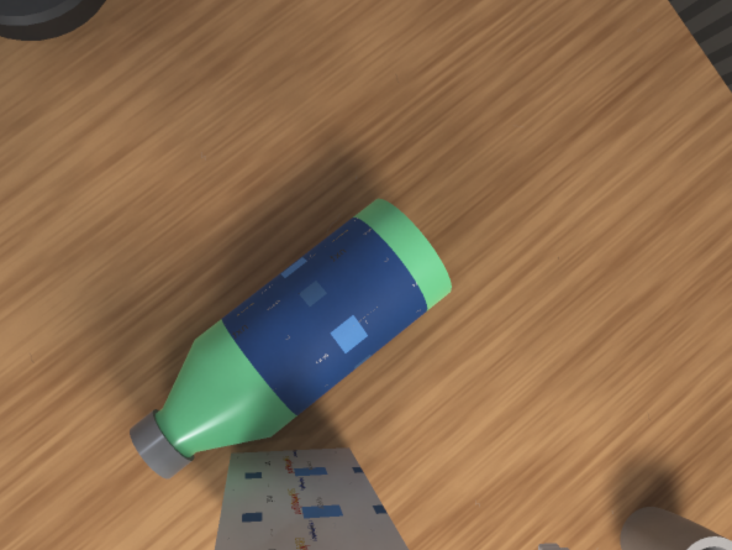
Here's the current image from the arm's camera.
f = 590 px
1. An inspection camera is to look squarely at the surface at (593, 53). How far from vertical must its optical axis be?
0 degrees
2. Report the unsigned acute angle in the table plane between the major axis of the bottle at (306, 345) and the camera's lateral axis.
38 degrees
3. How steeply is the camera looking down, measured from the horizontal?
79 degrees
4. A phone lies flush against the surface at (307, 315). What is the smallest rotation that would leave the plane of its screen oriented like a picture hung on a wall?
75 degrees
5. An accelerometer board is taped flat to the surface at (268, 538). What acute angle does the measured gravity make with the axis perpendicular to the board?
90 degrees
